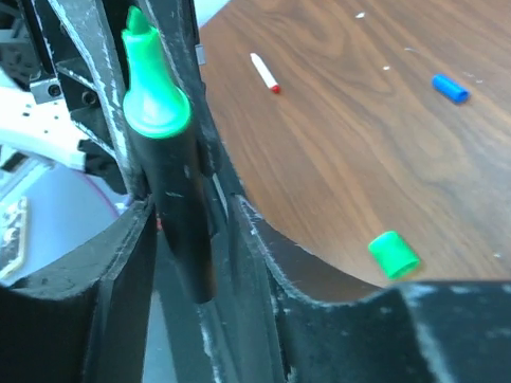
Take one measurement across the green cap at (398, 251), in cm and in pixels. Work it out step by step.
Real size ≈ 2.6 cm
Opposite edges: (380, 264), (408, 245)
Size in the image = √((408 - 380)² + (264 - 245)²) = 34 px
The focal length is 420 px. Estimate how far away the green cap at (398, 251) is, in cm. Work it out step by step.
Distance from the camera = focal length × real size / size in the image = 420 × 2.6 / 34 = 32.1 cm
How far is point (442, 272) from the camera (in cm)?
30.9
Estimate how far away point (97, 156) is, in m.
0.419
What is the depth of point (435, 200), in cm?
33.4
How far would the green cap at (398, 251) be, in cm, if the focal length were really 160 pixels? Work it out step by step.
Distance from the camera = focal length × real size / size in the image = 160 × 2.6 / 34 = 12.2 cm
